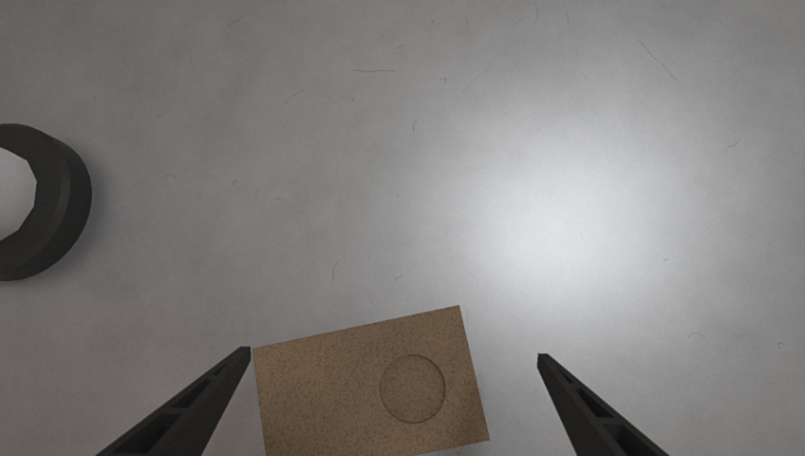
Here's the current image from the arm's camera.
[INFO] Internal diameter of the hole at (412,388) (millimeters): 33
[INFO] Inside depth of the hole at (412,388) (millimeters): 3
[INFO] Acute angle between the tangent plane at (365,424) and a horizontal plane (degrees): 0
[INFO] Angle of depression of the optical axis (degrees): 77
